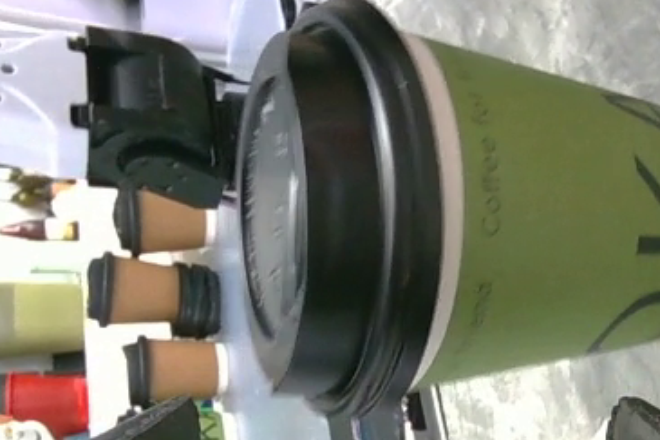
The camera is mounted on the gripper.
(1) I want to know the distance between the gripper fingertips and the cup seen at x=492, y=218. (Unit: millimetres) Leave out the unit.
Solution: 46
(2) What's the forward offset of the black lid seen at x=339, y=187 from the fingertips along the tool axis, in millimetres? Leave out the unit.
Solution: 13
(3) State the lateral offset of the black lid seen at x=339, y=187 with respect to the gripper tips. (Unit: millimetres) Leave out the unit. Use signs: + is left.
Solution: 10
